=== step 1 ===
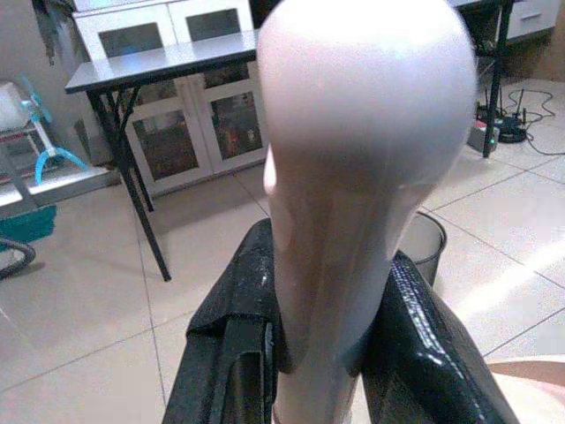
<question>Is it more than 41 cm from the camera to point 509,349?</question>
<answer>yep</answer>
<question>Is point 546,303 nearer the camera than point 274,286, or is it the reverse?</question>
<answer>point 274,286</answer>
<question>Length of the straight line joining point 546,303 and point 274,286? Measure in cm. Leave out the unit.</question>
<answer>106.7</answer>
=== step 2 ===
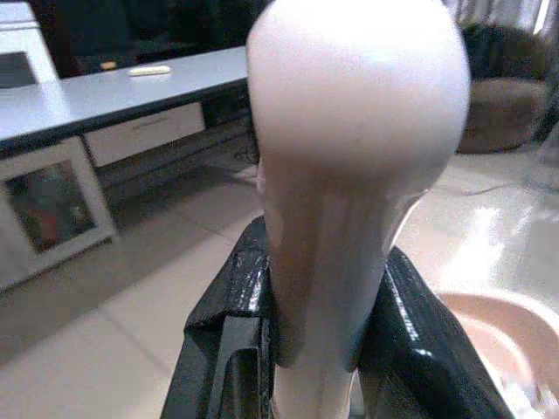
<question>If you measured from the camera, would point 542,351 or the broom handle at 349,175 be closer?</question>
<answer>broom handle at 349,175</answer>
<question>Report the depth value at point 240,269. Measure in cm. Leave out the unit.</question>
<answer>6.8</answer>
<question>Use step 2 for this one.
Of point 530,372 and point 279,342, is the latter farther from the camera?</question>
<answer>nope</answer>
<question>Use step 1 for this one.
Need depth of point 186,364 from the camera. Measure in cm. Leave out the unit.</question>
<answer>6.0</answer>
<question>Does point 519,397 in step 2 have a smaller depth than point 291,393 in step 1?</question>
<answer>nope</answer>
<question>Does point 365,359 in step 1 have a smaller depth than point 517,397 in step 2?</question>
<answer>yep</answer>
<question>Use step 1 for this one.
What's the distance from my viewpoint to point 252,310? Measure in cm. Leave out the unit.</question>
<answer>6.1</answer>
